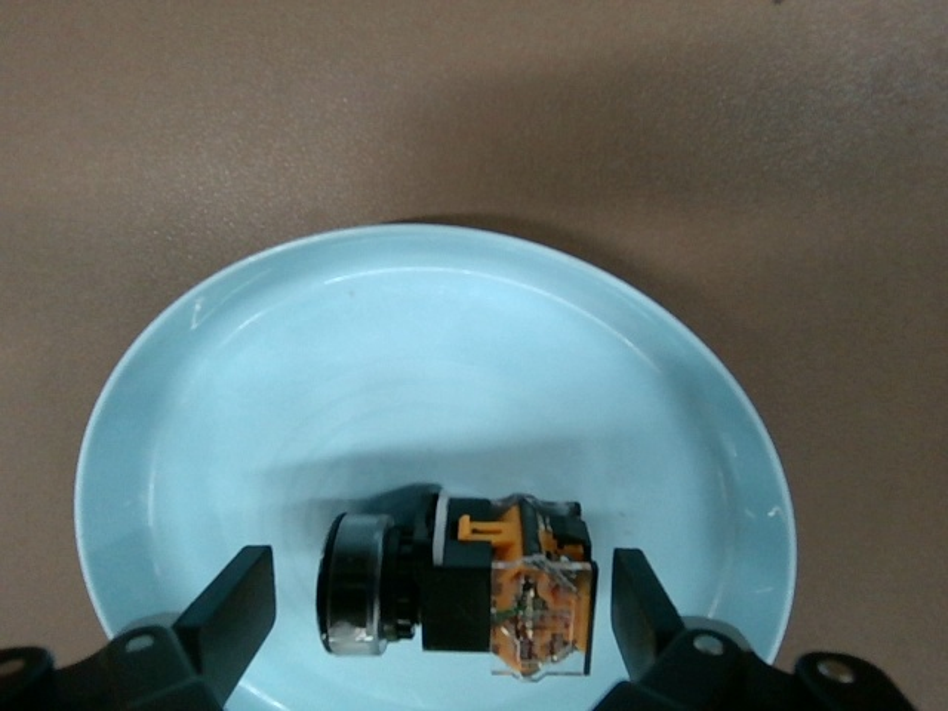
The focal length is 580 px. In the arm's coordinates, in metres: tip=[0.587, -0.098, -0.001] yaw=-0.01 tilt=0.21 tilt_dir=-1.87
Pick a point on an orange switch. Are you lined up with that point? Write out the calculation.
Orange switch: at (489, 593)
Where the gripper would land: (442, 579)
Error right in the image: about 0.015 m
Error up in the image: about 0.017 m (measured parallel to the ground, though from here the point appears below the landing spot)
Image right, in the arm's axes = (cos(yaw), sin(yaw)) = (cos(-0.01), sin(-0.01)) = (1.000, -0.010)
Image up, in the arm's axes = (-sin(yaw), cos(yaw)) = (0.010, 1.000)
Move = error right * image right + error up * image up = 0.015 * (1.000, -0.010) + 0.017 * (0.010, 1.000) = (0.015, 0.017) m
Target = tip + move = (0.587, -0.098) + (0.015, 0.017) = (0.602, -0.081) m
Distance to move = sqrt(0.015^2 + 0.017^2) = 0.023 m
Lined up (within 0.02 m)? 0.023 >= 0.02, so no
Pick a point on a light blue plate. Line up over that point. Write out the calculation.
Light blue plate: at (445, 342)
Where the gripper would land: (442, 579)
Error right in the image: about 0.003 m
Error up in the image: about 0.071 m
Image right, in the arm's axes = (cos(yaw), sin(yaw)) = (cos(-0.01), sin(-0.01)) = (1.000, -0.010)
Image up, in the arm's axes = (-sin(yaw), cos(yaw)) = (0.010, 1.000)
Move = error right * image right + error up * image up = 0.003 * (1.000, -0.010) + 0.071 * (0.010, 1.000) = (0.004, 0.071) m
Target = tip + move = (0.587, -0.098) + (0.004, 0.071) = (0.591, -0.027) m
Distance to move = sqrt(0.004^2 + 0.071^2) = 0.071 m
Already lined up (within 0.02 m)? 0.071 >= 0.02, so no
